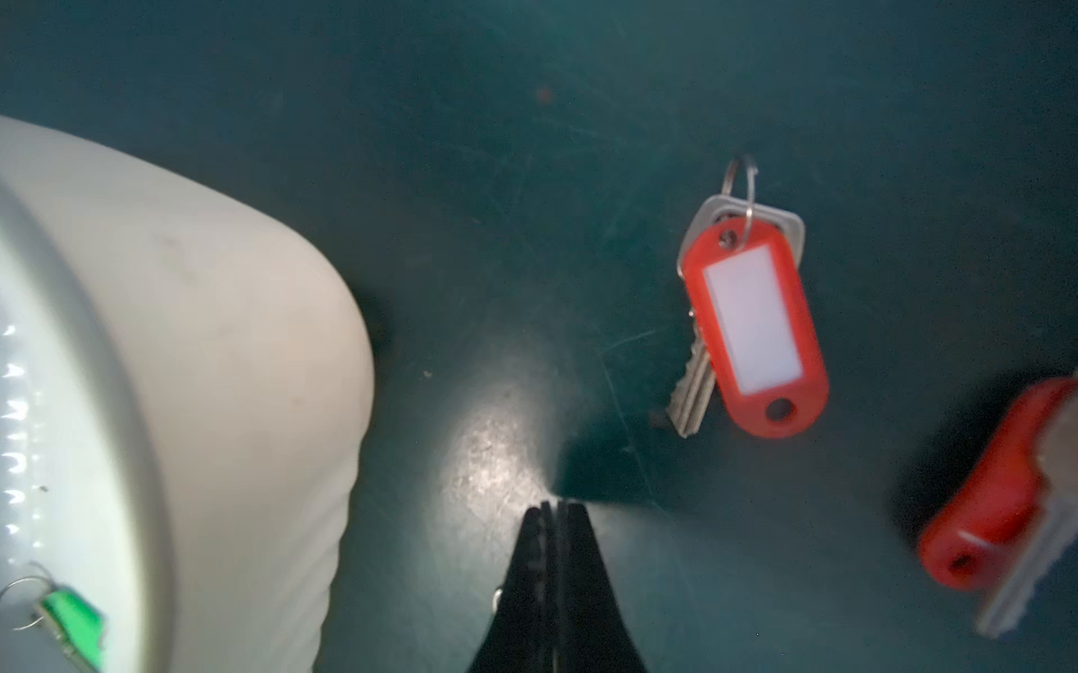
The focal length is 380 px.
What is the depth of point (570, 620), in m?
0.063
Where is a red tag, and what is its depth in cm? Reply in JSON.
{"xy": [743, 284], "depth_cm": 8.1}
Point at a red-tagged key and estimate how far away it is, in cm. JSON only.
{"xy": [963, 548], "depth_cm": 7.9}
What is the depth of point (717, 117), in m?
0.083
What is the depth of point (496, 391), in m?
0.103
